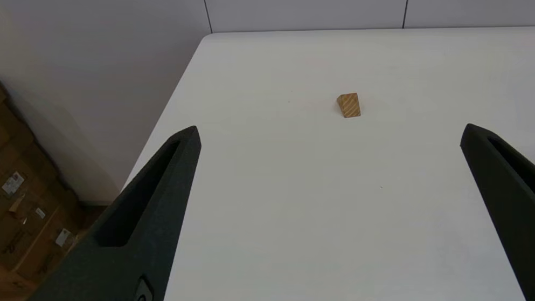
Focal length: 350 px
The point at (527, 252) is 24 centimeters above the work surface.
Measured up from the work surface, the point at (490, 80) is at 0 centimeters.
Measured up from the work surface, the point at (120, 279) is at 26 centimeters.
